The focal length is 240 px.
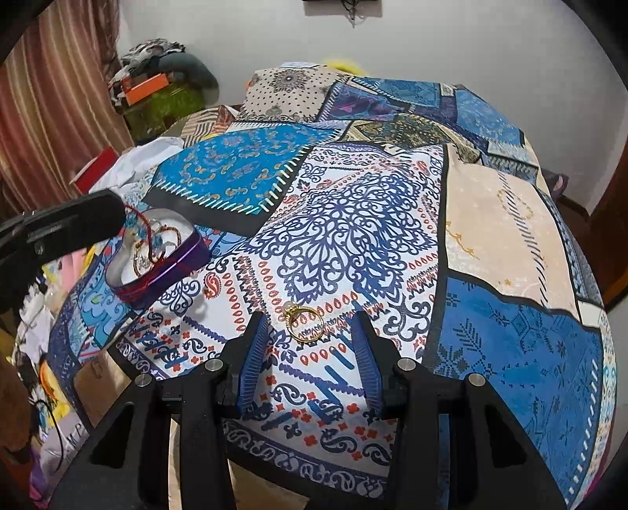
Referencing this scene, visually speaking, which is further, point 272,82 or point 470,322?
point 272,82

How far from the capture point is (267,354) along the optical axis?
11.5cm

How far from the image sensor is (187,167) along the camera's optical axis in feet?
0.955

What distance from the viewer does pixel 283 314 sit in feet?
0.429

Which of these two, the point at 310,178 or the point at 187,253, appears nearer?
the point at 187,253

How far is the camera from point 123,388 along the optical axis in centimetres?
9.2

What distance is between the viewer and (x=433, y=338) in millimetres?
110

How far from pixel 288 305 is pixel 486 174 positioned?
29.2 centimetres

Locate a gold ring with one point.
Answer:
[305,323]

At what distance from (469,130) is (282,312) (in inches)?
23.44

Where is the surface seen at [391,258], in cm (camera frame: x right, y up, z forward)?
(5.3, 0.1, 14.3)

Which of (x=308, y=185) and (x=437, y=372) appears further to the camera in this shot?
(x=308, y=185)

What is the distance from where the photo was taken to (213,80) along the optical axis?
125.7 centimetres

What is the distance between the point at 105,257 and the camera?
22.7 centimetres

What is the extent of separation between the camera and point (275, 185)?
258 millimetres

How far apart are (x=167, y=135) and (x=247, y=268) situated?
3.789 feet

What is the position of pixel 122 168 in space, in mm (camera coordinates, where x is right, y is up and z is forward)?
(-657, 328, 639)

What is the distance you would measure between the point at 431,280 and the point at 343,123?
370mm
